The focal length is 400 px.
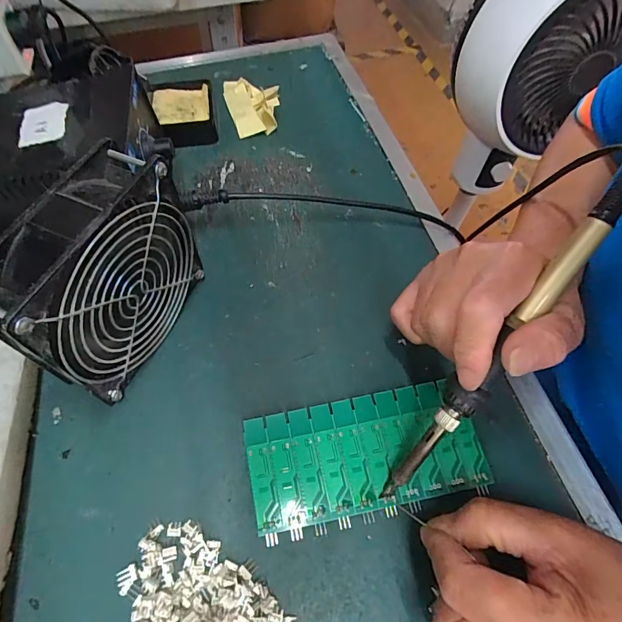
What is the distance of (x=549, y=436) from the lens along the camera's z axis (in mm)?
268

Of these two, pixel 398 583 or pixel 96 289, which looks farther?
pixel 398 583

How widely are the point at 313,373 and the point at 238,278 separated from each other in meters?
0.10

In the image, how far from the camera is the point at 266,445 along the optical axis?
0.25m

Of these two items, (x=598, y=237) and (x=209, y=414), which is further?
(x=209, y=414)

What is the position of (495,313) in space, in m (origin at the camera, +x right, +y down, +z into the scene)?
(0.085, 0.001, 0.196)

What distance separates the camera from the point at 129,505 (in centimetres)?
23.8

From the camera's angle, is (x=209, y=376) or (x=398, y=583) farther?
(x=209, y=376)

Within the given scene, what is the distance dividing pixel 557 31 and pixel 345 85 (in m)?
0.25

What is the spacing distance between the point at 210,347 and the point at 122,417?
0.07 metres

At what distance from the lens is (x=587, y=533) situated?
197mm

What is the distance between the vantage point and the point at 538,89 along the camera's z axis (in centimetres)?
50.7

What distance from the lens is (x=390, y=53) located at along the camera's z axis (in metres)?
1.81

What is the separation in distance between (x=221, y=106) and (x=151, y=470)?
34.8 centimetres

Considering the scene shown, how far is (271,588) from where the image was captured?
8.76 inches

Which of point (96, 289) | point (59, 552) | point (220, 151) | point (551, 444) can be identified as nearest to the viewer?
point (96, 289)

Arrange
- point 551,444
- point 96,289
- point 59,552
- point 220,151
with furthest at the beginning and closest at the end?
point 220,151, point 551,444, point 59,552, point 96,289

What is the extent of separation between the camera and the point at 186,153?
379 mm

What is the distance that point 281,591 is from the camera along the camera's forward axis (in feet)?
0.73

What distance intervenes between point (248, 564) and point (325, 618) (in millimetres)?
47

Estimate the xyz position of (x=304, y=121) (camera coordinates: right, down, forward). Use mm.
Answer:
(-8, -195, 407)

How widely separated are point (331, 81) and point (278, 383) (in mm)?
349

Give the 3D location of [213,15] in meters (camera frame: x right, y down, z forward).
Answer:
(-0.147, -0.441, 0.575)
